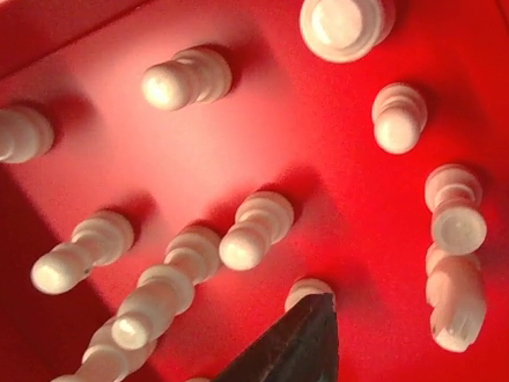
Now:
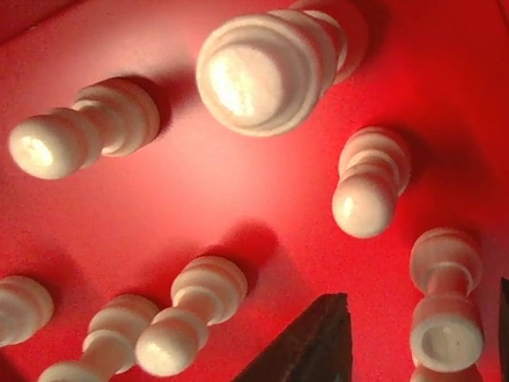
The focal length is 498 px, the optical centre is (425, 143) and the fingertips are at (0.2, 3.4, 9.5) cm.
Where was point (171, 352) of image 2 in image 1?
[247, 248]
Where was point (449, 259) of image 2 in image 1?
[458, 183]
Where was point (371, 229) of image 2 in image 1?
[405, 145]
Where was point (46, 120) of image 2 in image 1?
[168, 66]
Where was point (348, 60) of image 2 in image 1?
[384, 27]
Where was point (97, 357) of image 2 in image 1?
[180, 265]
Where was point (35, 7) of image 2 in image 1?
out of view
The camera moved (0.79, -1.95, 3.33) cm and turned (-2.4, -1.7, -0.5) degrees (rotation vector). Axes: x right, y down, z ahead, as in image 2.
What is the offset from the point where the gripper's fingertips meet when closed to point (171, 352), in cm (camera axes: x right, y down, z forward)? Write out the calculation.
In image 1: (247, 248)
Lens distortion: small
Corrected for the turn = (247, 248) rotated by (2.4, 1.7, 0.5) degrees = (264, 224)
Disparity in y = 224 - 352 = -128 px
Pixels from centre = 224 - 143 = 81 px
Depth = (focal length * move down - pixels from centre * move ahead) / disparity = (498 * (-1.95) - 81 * 3.33) / (-128) = (-971.1 - 269.73) / (-128) = -1240.83 / (-128) = 9.7 cm
Right of the camera = (x - centre x) * depth / focal length = (171 - 425) * 9.7 / 498 = -4.9 cm
Down from the camera = (y - centre y) * depth / focal length = (352 - 143) * 9.7 / 498 = 4.1 cm
Offset = (right, down, depth) - fingertips = (-4.9, 4.1, 9.7) - (0.2, 3.4, 9.5) = (-5.1, 0.7, 0.2) cm
Between the fingers? no
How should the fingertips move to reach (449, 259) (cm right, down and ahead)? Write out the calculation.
In image 1: (458, 183)
Lens distortion: small
Corrected for the turn = (458, 183) rotated by (2.4, 1.7, 0.5) degrees = (473, 162)
Disparity in y = 162 - 259 = -97 px
Pixels from centre = 162 - 143 = 19 px
Depth = (focal length * move down - pixels from centre * move ahead) / disparity = (498 * (-1.95) - 19 * 3.33) / (-97) = (-971.1 - 63.27) / (-97) = -1034.37 / (-97) = 10.7 cm
Right of the camera = (x - centre x) * depth / focal length = (449 - 425) * 10.7 / 498 = 0.5 cm
Down from the camera = (y - centre y) * depth / focal length = (259 - 143) * 10.7 / 498 = 2.5 cm
Offset = (right, down, depth) - fingertips = (0.5, 2.5, 10.7) - (0.2, 3.4, 9.5) = (0.3, -0.9, 1.2) cm
Between the fingers? maybe
